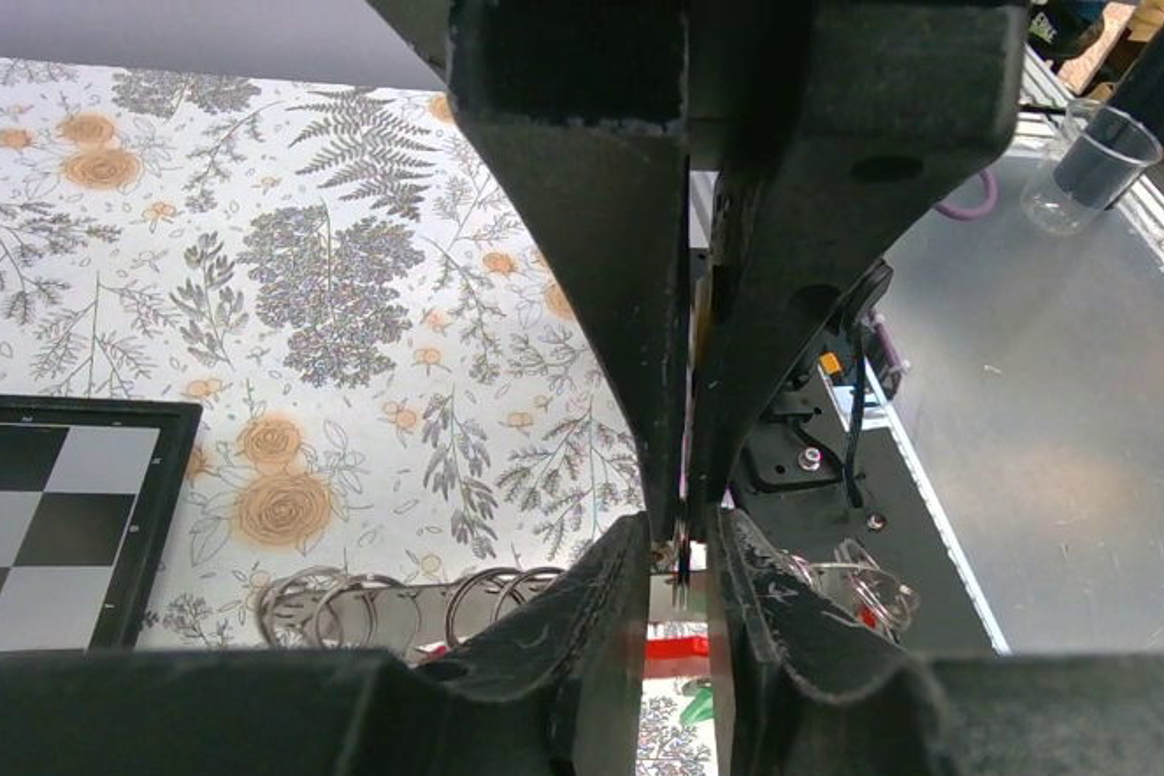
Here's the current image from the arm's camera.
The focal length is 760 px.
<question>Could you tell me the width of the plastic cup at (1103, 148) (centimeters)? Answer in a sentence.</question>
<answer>To grasp the plastic cup at (1103, 148), the gripper must open about 7.9 cm.</answer>
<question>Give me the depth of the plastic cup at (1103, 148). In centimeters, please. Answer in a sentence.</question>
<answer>Seen from the camera, the plastic cup at (1103, 148) lies at a depth of 65.3 cm.</answer>
